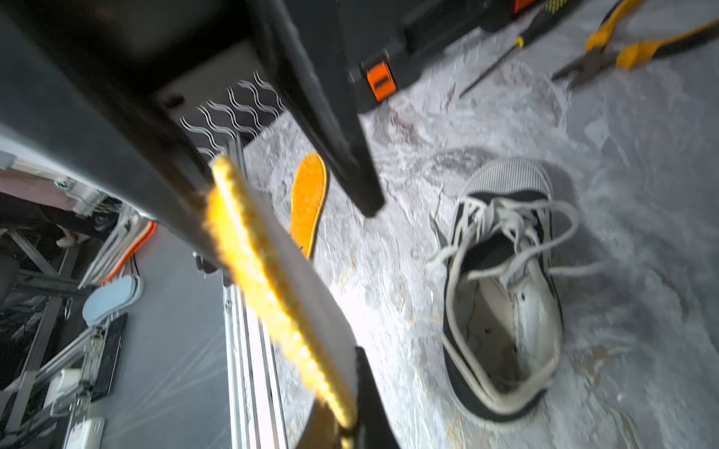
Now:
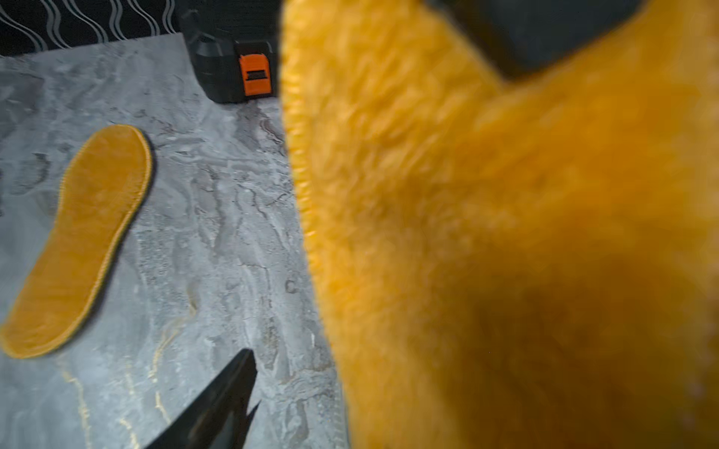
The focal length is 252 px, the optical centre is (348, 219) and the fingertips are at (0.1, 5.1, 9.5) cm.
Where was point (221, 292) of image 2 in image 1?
[368, 256]
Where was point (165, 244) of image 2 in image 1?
[337, 226]
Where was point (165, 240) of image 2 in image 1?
[337, 223]
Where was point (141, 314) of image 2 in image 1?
[329, 268]
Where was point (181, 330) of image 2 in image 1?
[348, 279]
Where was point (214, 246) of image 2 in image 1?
[363, 225]
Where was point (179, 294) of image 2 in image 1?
[346, 257]
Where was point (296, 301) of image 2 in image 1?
[419, 265]
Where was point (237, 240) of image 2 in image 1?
[377, 219]
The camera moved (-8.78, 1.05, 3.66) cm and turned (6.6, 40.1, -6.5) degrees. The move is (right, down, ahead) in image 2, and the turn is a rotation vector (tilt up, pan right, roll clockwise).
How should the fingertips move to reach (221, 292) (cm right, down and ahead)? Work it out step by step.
In image 1: (368, 256)
Lens distortion: small
With the camera's turn undone = (368, 256) rotated by (-6.6, -40.1, 6.5) degrees = (157, 291)
Disparity in x = 157 - 221 = -64 px
Pixels from centre = 157 - 348 = -191 px
Depth = (focal length * move right - pixels from centre * move ahead) / disparity = (252 * (-8.78) - (-191) * 3.66) / (-64) = (-2212.56 - (-699.06)) / (-64) = -1513.5 / (-64) = 23.6 cm
Right of the camera ≈ -11.9 cm
Down from the camera ≈ 6.4 cm
From the fingertips = (right, down, depth) - fingertips = (-11.9, 6.4, 23.6) - (0.1, 5.1, 9.5) = (-12.0, 1.3, 14.1) cm
Between the fingers? no
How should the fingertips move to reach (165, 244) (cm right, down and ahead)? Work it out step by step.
In image 1: (337, 226)
Lens distortion: small
With the camera's turn undone = (337, 226) rotated by (-6.6, -40.1, 6.5) degrees = (112, 250)
Disparity in x = 112 - 165 = -53 px
Pixels from centre = 112 - 348 = -236 px
Depth = (focal length * move right - pixels from centre * move ahead) / disparity = (252 * (-8.78) - (-236) * 3.66) / (-53) = (-2212.56 - (-863.76)) / (-53) = -1348.8 / (-53) = 25.4 cm
Right of the camera ≈ -18.4 cm
Down from the camera ≈ 2.3 cm
From the fingertips = (right, down, depth) - fingertips = (-18.4, 2.3, 25.4) - (0.1, 5.1, 9.5) = (-18.5, -2.8, 15.9) cm
Between the fingers? no
